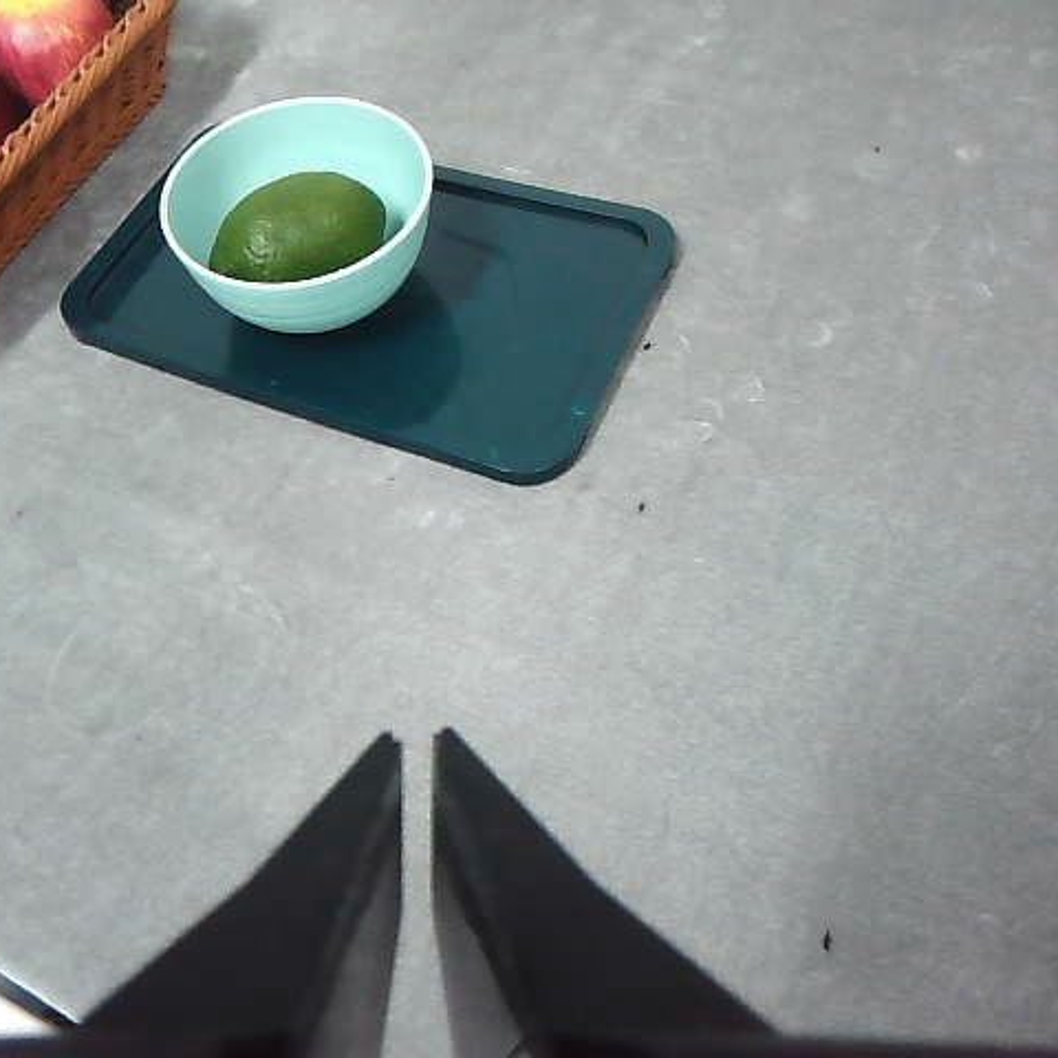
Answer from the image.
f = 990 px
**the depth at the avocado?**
427 millimetres.

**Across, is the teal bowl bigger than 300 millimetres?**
No.

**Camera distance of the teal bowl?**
401 millimetres.

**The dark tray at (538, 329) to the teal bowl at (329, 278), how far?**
103 millimetres.

